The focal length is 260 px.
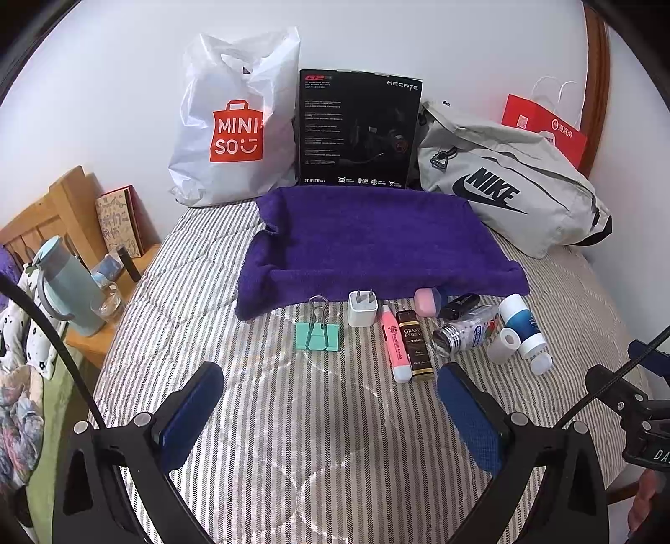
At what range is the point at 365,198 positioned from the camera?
409 mm

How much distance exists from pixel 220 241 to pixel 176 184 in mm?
172

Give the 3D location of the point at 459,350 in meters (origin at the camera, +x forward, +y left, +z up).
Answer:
(0.230, -0.127, -0.059)

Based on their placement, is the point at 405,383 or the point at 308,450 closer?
the point at 308,450

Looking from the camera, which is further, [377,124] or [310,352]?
[377,124]

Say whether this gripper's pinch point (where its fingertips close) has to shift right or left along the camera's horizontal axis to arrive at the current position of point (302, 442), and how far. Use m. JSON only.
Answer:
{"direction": "left", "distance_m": 0.024}

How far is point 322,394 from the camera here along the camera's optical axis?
0.711ft

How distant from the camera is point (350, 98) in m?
0.344

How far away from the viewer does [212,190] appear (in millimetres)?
391

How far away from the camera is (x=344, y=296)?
282 millimetres

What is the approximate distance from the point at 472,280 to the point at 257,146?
36.3 centimetres

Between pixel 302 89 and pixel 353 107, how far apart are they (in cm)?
9.2

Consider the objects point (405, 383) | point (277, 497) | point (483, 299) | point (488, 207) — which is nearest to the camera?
point (277, 497)

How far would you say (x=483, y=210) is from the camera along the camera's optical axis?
1.275ft

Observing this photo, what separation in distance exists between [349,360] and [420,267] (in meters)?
0.163

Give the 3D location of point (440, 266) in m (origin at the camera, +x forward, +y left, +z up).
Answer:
(0.327, -0.148, 0.033)

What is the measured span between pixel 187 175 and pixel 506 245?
58.9 cm

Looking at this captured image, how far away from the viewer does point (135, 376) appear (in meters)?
0.208

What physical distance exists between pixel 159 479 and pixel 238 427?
171mm

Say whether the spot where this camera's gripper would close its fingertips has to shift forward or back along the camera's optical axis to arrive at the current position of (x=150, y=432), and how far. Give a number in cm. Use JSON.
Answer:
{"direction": "back", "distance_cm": 7.4}

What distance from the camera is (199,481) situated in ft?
0.494

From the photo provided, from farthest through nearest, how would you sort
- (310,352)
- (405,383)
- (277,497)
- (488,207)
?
(488,207) → (310,352) → (405,383) → (277,497)

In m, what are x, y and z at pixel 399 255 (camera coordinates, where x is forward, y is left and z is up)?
(0.338, -0.092, 0.047)

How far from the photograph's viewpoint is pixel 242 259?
1.094ft

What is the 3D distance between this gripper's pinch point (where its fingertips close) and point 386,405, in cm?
11.5

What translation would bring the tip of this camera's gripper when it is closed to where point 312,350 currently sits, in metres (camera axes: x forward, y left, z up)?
(0.117, 0.019, -0.023)

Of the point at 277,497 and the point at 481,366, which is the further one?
the point at 481,366
